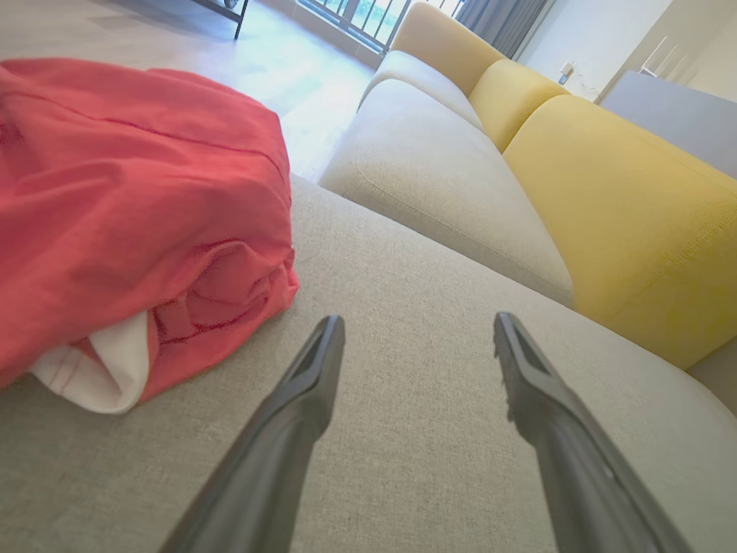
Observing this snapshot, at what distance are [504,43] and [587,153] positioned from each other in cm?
276.7

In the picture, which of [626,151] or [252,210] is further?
[626,151]

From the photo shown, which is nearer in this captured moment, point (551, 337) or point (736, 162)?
point (551, 337)

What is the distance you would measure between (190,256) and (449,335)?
0.731 ft

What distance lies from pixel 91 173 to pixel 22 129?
0.048m

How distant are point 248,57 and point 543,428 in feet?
7.576

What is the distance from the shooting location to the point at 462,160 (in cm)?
96.7

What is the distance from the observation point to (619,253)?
746mm

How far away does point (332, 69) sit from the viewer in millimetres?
2690

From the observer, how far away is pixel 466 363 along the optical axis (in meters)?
0.315

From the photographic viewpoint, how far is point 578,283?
32.10 inches

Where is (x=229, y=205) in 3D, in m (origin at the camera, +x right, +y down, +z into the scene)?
(-0.065, -0.033, 0.188)

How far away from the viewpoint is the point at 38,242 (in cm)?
15.1

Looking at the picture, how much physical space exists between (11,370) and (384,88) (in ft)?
4.496

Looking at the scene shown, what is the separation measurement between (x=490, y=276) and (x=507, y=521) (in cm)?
30.8

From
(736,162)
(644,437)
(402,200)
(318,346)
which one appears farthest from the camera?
(736,162)

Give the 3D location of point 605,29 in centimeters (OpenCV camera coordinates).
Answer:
(125.2, -132.2, 186.2)

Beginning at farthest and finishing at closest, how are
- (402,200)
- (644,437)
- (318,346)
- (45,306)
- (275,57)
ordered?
(275,57)
(402,200)
(644,437)
(45,306)
(318,346)

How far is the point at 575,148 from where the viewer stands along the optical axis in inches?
43.12

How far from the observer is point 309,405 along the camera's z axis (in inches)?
3.15

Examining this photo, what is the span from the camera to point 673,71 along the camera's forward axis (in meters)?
1.526

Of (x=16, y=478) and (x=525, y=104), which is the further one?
(x=525, y=104)

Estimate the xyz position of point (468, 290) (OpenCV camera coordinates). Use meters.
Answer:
(0.114, 0.016, 0.418)
